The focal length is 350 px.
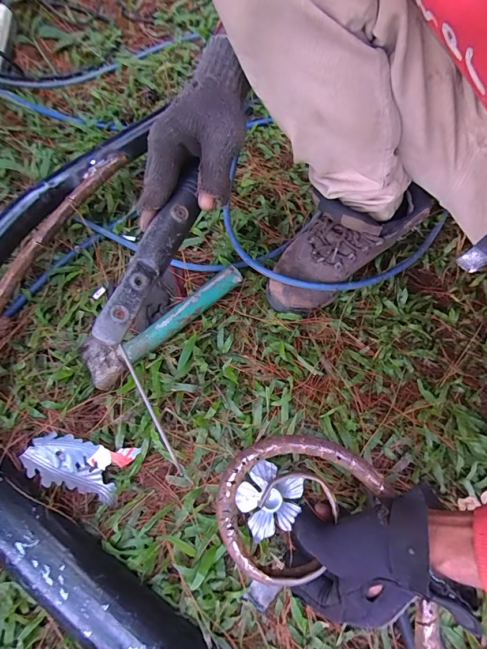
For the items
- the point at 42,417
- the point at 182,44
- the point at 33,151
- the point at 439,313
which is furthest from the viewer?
the point at 182,44

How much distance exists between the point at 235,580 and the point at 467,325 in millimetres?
468

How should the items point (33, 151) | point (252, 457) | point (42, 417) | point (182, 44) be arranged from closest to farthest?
1. point (252, 457)
2. point (42, 417)
3. point (33, 151)
4. point (182, 44)

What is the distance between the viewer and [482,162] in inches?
12.82

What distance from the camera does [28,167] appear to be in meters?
0.637

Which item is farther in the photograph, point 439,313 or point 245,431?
point 439,313

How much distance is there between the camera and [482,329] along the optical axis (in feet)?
1.701

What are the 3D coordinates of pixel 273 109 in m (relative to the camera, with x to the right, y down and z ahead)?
(0.028, -0.201, 0.330)

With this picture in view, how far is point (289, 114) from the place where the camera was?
12.80 inches

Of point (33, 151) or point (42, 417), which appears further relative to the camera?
point (33, 151)

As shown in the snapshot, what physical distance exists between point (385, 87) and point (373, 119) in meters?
0.024

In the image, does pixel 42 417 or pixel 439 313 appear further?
pixel 439 313

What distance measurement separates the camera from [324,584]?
344mm

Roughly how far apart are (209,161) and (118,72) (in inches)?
22.53

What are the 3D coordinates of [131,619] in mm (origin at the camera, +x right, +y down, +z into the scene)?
(-115, 304, 365)

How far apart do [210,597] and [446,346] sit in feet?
1.474

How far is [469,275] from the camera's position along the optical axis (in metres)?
0.539

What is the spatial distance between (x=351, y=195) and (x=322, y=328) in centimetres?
19.2

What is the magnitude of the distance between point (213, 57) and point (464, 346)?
19.15 inches

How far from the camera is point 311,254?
0.518m

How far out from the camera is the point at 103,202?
625mm

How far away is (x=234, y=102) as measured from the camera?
0.331 meters

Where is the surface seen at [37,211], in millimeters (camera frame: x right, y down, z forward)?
(-302, -165, 519)
